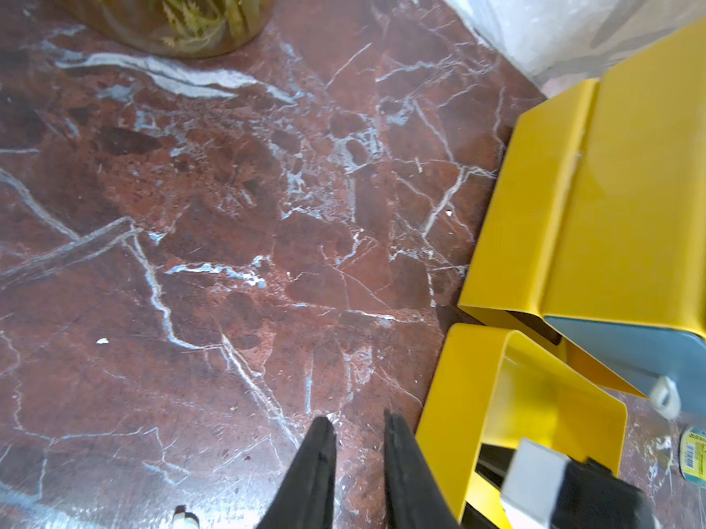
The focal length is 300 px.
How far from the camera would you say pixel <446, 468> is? The depth is 19.7 cm.
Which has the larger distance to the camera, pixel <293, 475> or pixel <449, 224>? Pixel <449, 224>, it's more distant.
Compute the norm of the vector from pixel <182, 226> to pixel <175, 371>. Somewhere around 7.9 cm.
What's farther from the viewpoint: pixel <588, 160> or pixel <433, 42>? It would be pixel <433, 42>.
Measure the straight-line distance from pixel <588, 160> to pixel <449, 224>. 10.8 cm
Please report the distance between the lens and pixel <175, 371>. Looks like 17.2 cm.
